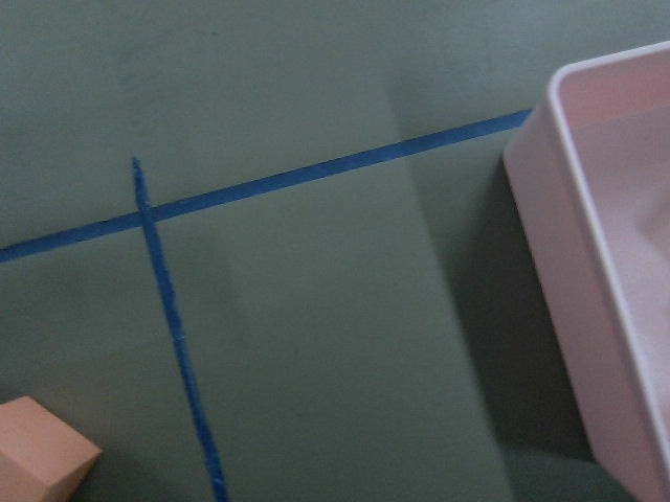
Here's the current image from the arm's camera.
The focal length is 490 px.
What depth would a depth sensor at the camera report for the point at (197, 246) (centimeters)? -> 32.4
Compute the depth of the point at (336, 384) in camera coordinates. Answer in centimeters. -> 31.8
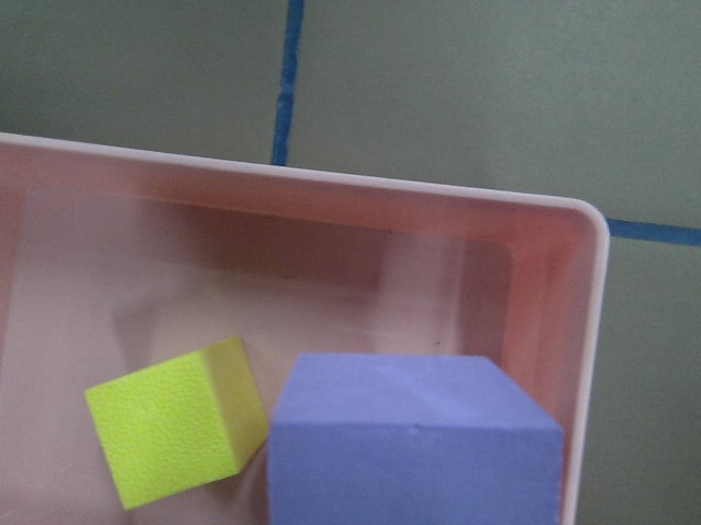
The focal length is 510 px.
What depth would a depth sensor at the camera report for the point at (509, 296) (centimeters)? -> 29.2
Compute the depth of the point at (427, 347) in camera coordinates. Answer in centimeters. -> 29.5
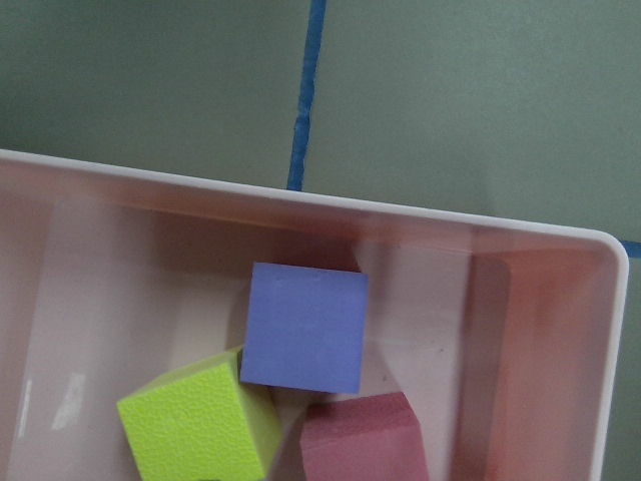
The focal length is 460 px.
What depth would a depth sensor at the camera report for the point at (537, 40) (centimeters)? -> 30.1
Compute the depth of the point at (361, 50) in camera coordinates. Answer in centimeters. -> 30.6
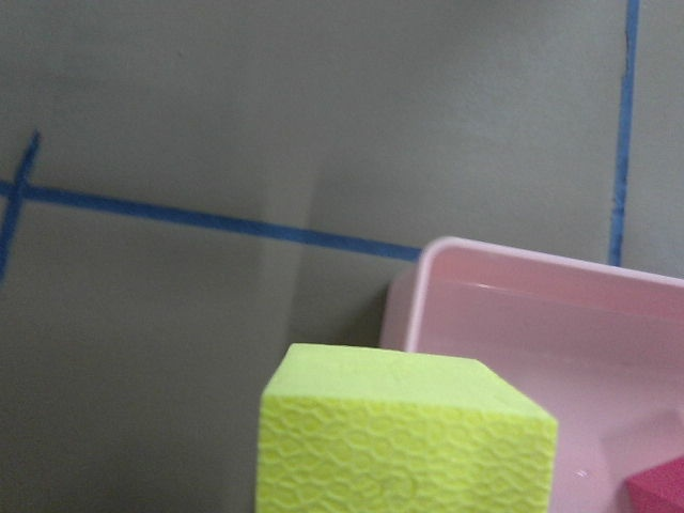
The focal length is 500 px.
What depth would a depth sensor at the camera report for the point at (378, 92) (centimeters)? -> 34.6
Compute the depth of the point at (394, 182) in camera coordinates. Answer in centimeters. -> 34.1
